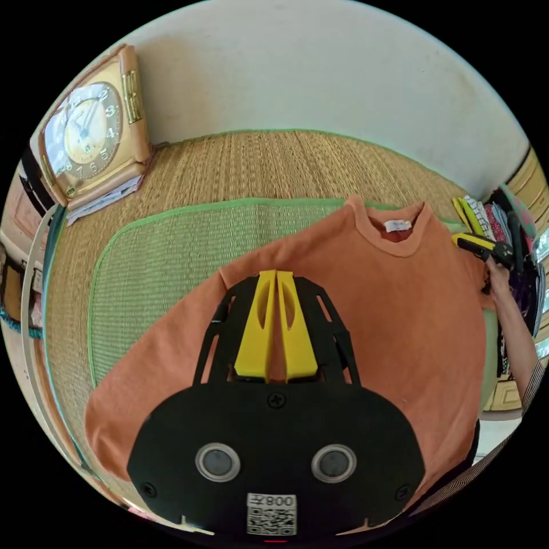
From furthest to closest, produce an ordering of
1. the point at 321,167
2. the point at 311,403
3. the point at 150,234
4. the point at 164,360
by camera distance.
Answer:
1. the point at 321,167
2. the point at 150,234
3. the point at 164,360
4. the point at 311,403

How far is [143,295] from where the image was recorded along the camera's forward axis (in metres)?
0.21

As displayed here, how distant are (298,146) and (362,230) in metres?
0.30

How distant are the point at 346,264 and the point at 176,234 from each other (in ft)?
0.99

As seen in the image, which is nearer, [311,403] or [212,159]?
[311,403]

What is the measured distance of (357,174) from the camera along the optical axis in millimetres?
341

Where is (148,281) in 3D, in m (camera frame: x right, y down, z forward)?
(-0.218, 0.002, 0.222)

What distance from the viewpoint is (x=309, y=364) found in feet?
0.21

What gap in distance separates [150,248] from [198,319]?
6.79 inches

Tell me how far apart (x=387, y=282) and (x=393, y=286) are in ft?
0.05

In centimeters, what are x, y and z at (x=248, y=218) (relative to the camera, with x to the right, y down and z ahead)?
(-5.0, -10.6, 26.4)

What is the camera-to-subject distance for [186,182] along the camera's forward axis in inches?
11.22

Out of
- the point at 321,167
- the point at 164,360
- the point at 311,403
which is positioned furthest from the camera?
the point at 321,167

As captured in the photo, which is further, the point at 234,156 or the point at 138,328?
the point at 234,156

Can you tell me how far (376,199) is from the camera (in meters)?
0.32

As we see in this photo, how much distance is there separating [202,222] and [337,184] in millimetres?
304

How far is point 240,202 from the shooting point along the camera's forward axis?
27.3 centimetres

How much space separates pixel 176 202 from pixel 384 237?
0.43 meters

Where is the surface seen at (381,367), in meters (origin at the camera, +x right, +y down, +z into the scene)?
(0.173, 0.145, 0.210)

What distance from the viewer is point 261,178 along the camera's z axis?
0.30 meters

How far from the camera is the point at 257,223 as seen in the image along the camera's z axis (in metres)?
0.26

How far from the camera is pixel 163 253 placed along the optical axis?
9.31 inches
